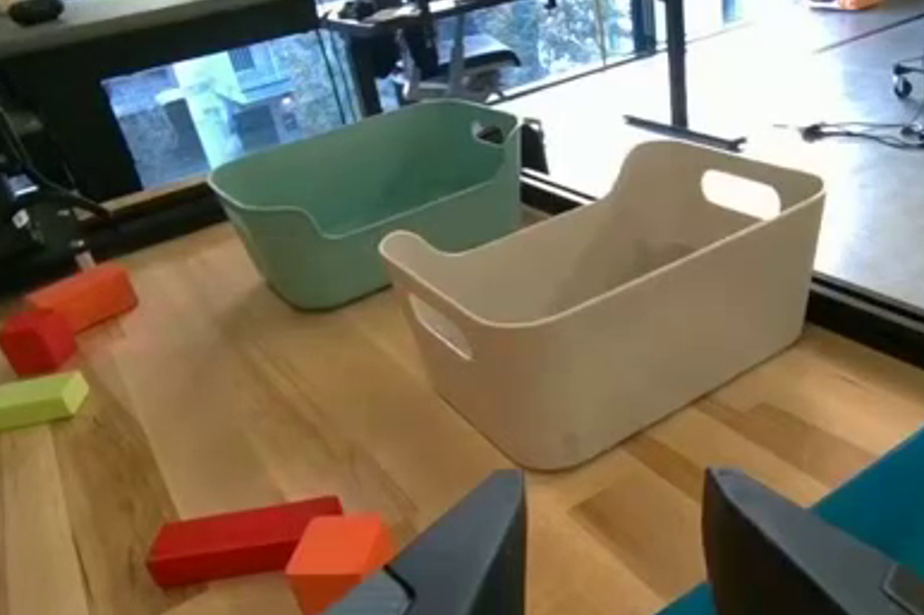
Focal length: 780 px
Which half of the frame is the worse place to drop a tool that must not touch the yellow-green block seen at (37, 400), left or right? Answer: Left.
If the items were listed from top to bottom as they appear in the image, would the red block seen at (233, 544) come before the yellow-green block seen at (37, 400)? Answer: No.
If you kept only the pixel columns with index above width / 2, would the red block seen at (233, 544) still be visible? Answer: No.
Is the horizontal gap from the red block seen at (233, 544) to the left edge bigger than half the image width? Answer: No.
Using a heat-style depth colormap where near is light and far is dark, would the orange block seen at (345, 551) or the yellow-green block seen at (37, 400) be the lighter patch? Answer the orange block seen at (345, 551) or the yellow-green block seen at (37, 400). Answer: The orange block.
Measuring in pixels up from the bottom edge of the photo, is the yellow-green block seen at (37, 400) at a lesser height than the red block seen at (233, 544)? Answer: No.
